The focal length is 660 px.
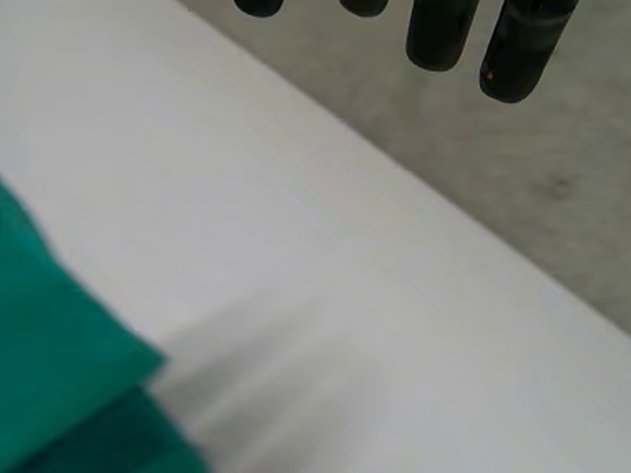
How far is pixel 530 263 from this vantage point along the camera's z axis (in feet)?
2.179

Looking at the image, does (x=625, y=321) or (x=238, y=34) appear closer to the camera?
(x=625, y=321)

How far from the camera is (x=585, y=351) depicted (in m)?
0.557

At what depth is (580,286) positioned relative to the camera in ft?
2.140

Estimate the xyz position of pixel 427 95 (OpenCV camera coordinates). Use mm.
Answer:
(111, -142, 677)

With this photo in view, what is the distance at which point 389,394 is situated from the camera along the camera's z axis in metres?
0.368

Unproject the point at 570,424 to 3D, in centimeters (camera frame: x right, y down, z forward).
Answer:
(16.5, 12.3, 44.6)

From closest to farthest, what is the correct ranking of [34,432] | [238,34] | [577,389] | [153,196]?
[34,432], [153,196], [577,389], [238,34]

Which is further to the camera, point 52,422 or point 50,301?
point 50,301

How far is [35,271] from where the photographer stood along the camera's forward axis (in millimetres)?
300

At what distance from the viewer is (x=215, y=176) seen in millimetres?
466

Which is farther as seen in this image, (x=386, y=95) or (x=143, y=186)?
(x=386, y=95)

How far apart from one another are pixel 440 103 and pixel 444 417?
1.247ft

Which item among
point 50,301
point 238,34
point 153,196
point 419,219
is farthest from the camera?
point 238,34

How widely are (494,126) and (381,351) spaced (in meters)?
0.336

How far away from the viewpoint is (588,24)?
59.9cm

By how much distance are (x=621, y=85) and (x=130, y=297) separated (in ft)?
1.570

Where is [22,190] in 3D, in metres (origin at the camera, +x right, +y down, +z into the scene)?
(-0.161, -0.026, 0.344)

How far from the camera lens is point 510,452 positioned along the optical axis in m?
0.386

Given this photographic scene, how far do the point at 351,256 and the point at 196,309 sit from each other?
0.532 feet

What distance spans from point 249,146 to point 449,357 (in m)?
0.231

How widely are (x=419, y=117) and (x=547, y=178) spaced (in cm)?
13.7

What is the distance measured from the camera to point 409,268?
50.9cm
